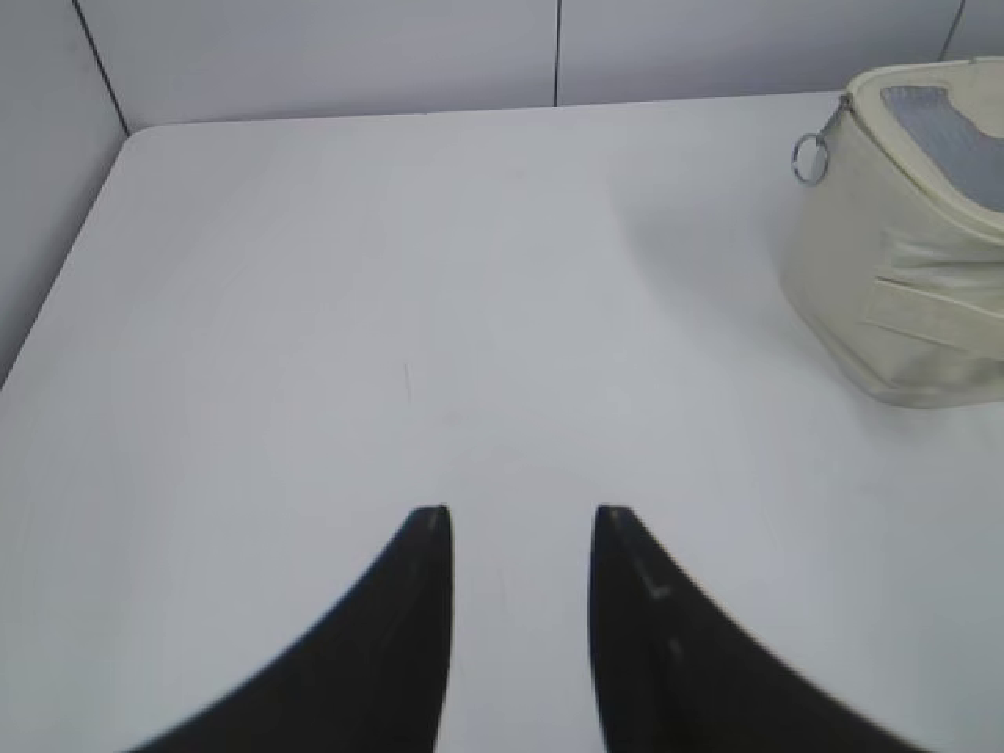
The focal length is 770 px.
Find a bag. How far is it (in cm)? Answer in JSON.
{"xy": [910, 267], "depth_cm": 39.2}
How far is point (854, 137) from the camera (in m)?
0.41
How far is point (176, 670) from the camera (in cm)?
34.4
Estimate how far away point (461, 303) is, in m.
0.51
